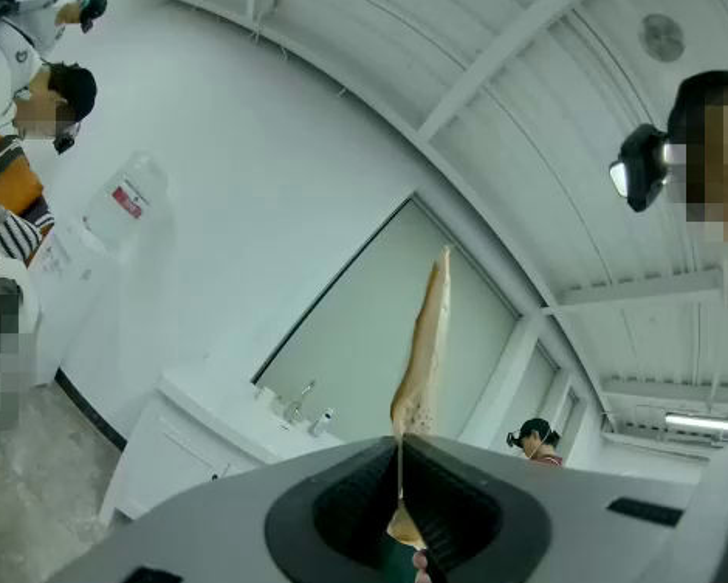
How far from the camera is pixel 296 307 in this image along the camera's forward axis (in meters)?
1.231

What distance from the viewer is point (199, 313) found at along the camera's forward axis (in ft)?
3.476

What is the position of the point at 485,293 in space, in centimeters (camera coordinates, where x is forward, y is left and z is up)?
(196.5, -110.4, 0.3)

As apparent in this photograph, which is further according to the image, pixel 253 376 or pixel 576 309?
pixel 576 309

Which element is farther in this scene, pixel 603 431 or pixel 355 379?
pixel 603 431

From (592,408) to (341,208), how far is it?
4.255m

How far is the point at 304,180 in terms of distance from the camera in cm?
137.1

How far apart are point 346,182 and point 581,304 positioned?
7.311ft

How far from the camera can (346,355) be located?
55.84 inches

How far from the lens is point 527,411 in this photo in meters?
1.959

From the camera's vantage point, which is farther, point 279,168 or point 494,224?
point 494,224

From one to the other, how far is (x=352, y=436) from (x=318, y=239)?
121.2 cm

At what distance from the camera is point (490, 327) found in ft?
6.294

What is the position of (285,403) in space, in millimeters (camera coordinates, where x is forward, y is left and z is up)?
(1052, 398, -536)

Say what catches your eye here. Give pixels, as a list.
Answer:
- ceiling (524, 76)

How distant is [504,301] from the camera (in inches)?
80.00

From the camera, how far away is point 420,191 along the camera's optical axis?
177.8 centimetres

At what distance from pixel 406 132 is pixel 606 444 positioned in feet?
18.980
